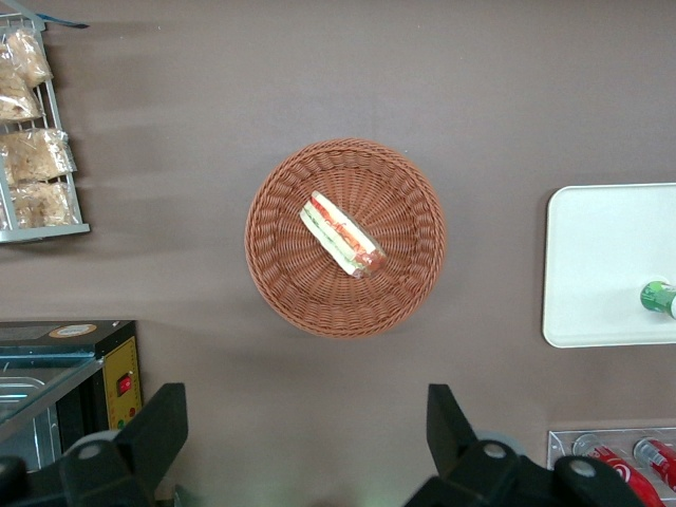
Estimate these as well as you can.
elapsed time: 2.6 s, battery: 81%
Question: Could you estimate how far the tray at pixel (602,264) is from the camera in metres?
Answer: 0.641 m

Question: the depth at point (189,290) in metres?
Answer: 0.637 m

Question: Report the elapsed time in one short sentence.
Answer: The elapsed time is 2.6 s.

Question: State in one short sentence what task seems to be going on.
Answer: The robot seems to be sorting or serving packaged food and drinks on a table.

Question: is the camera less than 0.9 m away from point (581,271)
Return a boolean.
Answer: true

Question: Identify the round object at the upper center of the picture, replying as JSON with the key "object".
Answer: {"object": "woven basket"}

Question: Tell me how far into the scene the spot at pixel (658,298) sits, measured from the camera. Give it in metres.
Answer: 0.613 m

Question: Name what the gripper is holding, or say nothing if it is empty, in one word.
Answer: Nothing

